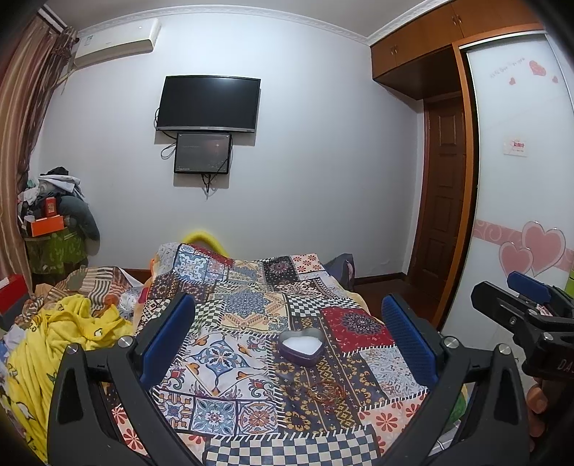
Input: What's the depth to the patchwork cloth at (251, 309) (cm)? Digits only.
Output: 55.1
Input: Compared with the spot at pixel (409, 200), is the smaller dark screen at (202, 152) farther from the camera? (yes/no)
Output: no
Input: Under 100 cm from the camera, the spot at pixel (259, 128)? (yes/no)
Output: no
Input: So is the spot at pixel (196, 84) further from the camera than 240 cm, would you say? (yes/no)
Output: no
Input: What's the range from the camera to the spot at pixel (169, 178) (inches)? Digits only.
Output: 55.7
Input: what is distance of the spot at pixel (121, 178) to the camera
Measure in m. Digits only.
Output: 1.291
